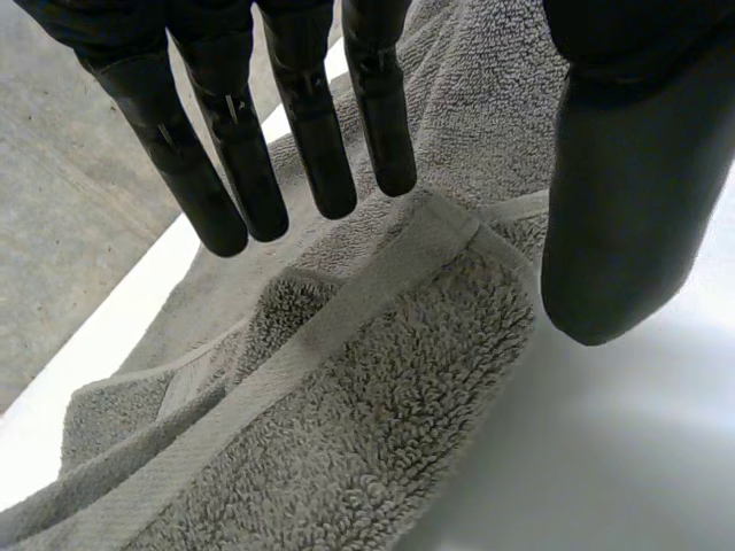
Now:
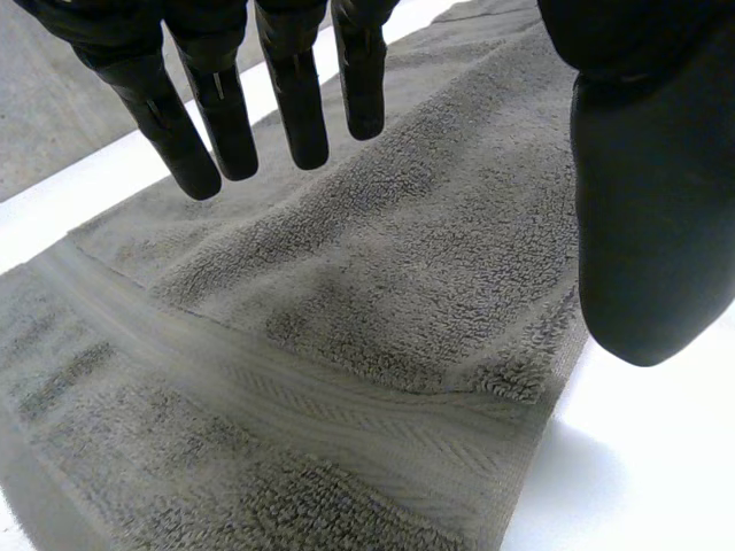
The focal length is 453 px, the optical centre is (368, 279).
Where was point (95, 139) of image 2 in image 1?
[148, 233]
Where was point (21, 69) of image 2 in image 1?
[61, 189]
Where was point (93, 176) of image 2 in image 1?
[153, 276]
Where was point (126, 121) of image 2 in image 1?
[172, 204]
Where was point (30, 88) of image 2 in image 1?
[74, 205]
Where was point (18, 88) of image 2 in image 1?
[64, 209]
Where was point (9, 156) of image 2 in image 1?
[74, 279]
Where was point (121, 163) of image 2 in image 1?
[176, 255]
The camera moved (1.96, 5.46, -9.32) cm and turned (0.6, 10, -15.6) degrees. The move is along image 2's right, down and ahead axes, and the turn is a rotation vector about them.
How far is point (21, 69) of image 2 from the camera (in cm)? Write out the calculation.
In image 1: (61, 189)
Lens distortion: small
With the camera's turn undone = (61, 189) rotated by (-0.6, -10, 15.6) degrees = (-26, 79)
Shift in x = -26 - 21 = -47 px
Pixels from centre = -26 - 368 = -394 px
Depth = (focal length * move right - pixels from centre * move ahead) / shift = (453 * 1.96 - (-394) * (-9.32)) / (-47) = (887.88 - 3672.08) / (-47) = -2784.2 / (-47) = 59.2 cm
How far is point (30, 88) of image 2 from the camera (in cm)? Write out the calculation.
In image 1: (74, 205)
Lens distortion: small
With the camera's turn undone = (74, 205) rotated by (-0.6, -10, 15.6) degrees = (-15, 101)
Shift in x = -15 - 30 = -45 px
Pixels from centre = -15 - 368 = -383 px
Depth = (focal length * move right - pixels from centre * move ahead) / shift = (453 * 1.96 - (-383) * (-9.32)) / (-45) = (887.88 - 3569.56) / (-45) = -2681.68 / (-45) = 59.6 cm
